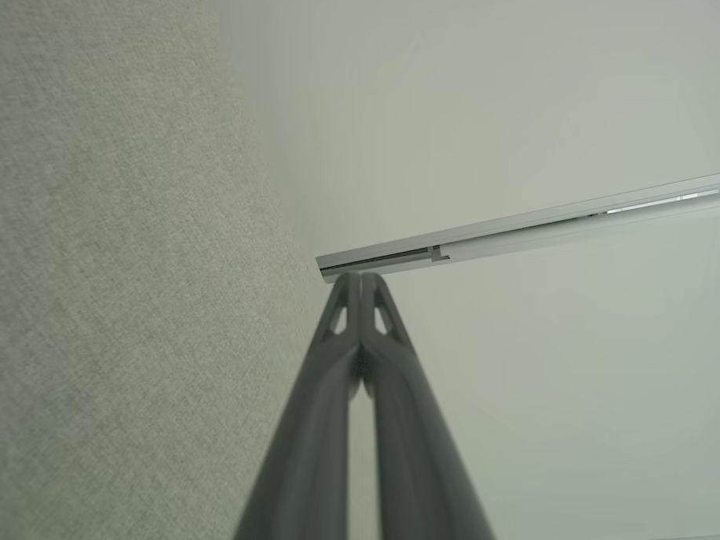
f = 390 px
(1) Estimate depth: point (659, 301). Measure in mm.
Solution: 703 millimetres
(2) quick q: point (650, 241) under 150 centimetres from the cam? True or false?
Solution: true
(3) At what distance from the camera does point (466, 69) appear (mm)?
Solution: 577 millimetres
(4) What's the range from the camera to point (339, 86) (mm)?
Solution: 617 millimetres
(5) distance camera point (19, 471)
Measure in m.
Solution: 0.129 metres
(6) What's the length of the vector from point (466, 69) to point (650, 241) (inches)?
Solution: 17.5 inches
